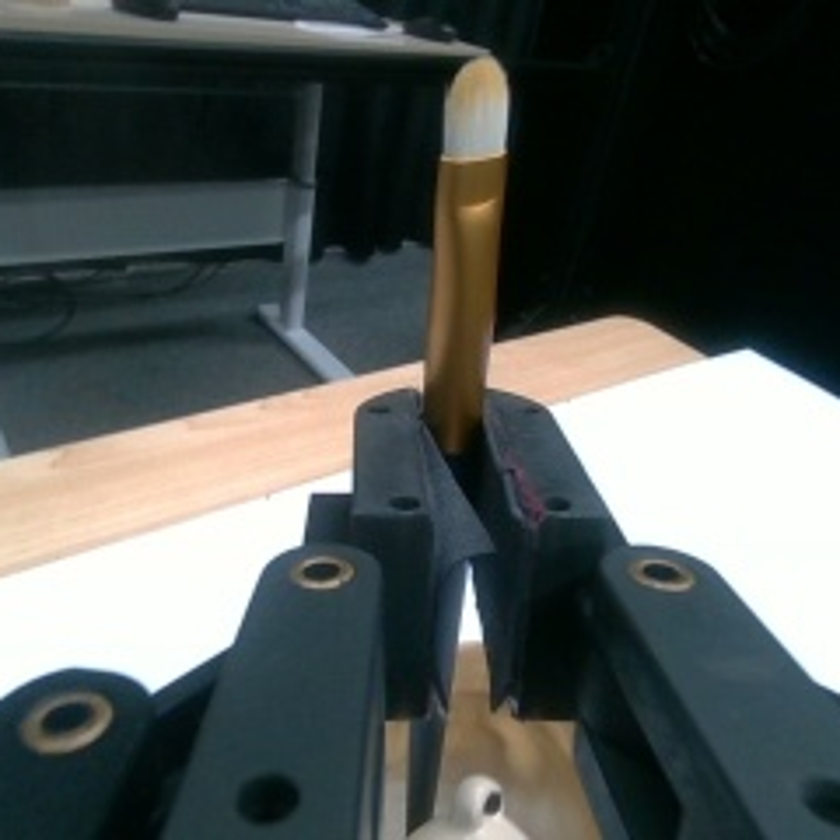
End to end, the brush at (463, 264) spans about 49 mm.
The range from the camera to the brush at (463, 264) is 93 mm.
